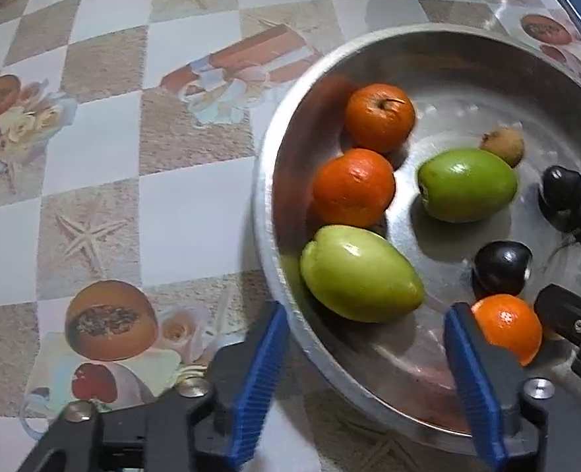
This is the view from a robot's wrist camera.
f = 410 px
Along the camera's viewing axis, the surface at 485,214 is 180mm out.
Of the surface at 168,161 and the surface at 324,368, the shallower in depth is the surface at 324,368.
The surface at 552,408 and the surface at 576,176 differ in depth, and the closer of them is the surface at 552,408.
As the crow flies, the surface at 343,201 to the surface at 552,408 is 122mm.
The surface at 248,389 appears at a camera distance of 80mm.
The surface at 343,201 appears at a camera distance of 170mm.
The estimated distance from the surface at 168,161 to the surface at 576,176 is 227mm.
The real-world distance between the surface at 485,214 and the surface at 324,368 is approximately 107mm.
